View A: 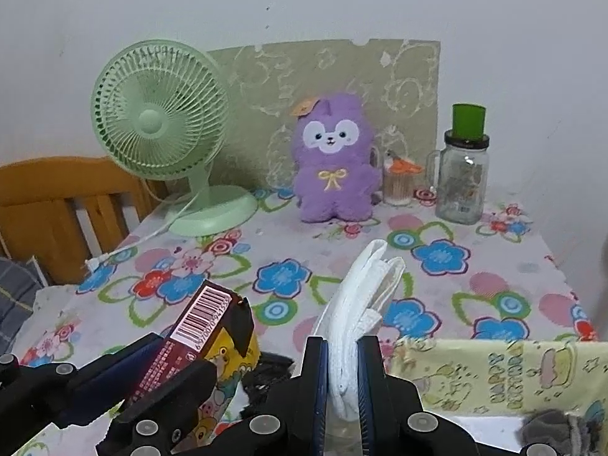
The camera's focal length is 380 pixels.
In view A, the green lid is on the right.
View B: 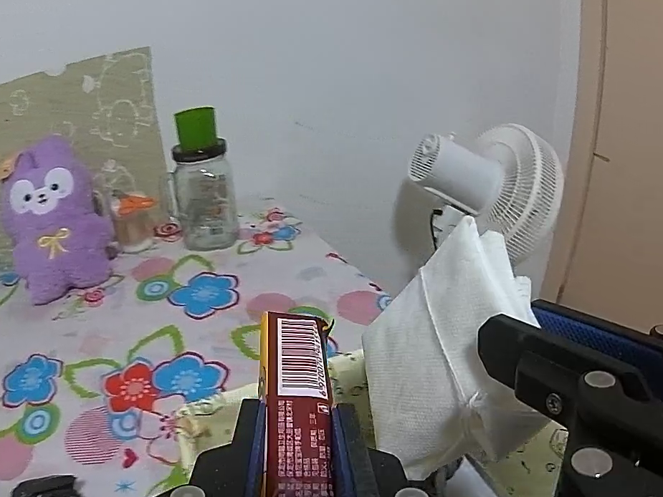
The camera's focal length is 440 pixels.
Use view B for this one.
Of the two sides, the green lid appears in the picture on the left.
